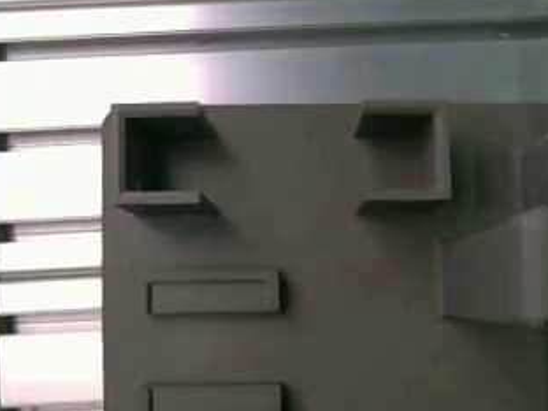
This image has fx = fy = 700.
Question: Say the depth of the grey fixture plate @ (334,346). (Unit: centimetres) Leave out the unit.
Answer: 28.9

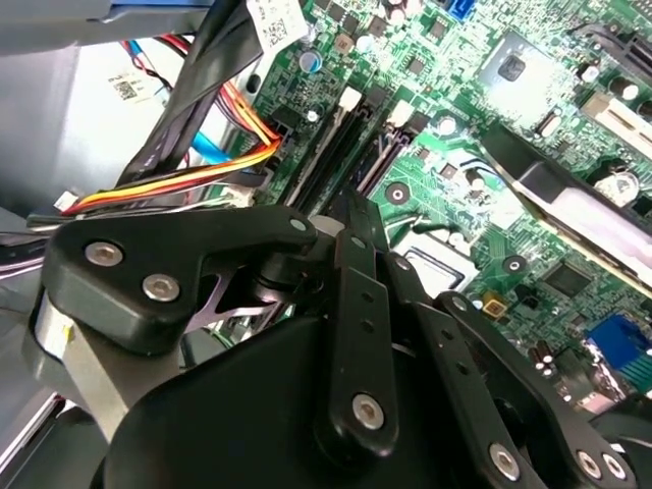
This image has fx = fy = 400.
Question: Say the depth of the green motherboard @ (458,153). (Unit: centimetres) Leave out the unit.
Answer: 18.5

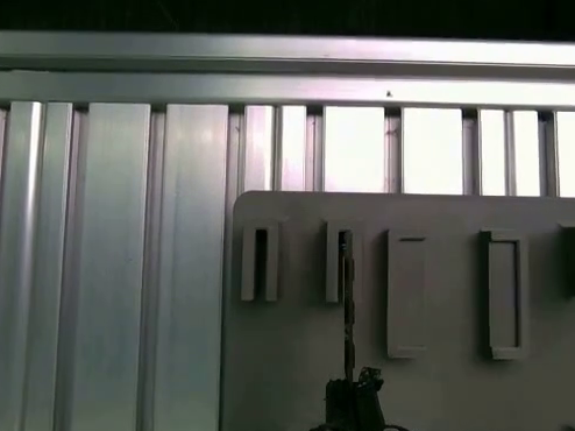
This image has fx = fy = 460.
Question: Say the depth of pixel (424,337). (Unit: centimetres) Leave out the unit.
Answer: 21.4

